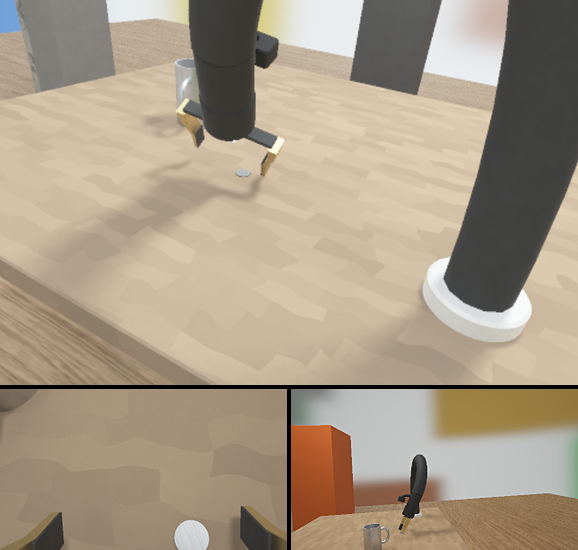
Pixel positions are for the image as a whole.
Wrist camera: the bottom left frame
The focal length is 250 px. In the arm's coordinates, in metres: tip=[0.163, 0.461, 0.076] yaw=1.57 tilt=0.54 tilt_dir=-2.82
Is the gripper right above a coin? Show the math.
Coin: pixel (191, 538)
Going straight down, the gripper lands at: (157, 526)
Offset right in the image ≈ 0.020 m
Offset up in the image ≈ -0.008 m
Image right, in the arm's axes = (cos(yaw), sin(yaw)) = (cos(1.57), sin(1.57)) = (0.001, 1.000)
Image up, in the arm's axes = (-sin(yaw), cos(yaw)) = (-1.000, 0.001)
Move = offset right × image right + offset up × image up = 0.020 × (0.001, 1.000) + (-0.008) × (-1.000, 0.001) = (0.008, 0.020) m
Goal = tip + move = (0.163, 0.461) + (0.008, 0.020) = (0.171, 0.481) m
Length of the move = √(0.008² + 0.020²) = 0.022 m
Lined up (within 0.02 m)? 0.022 ≥ 0.02, so no
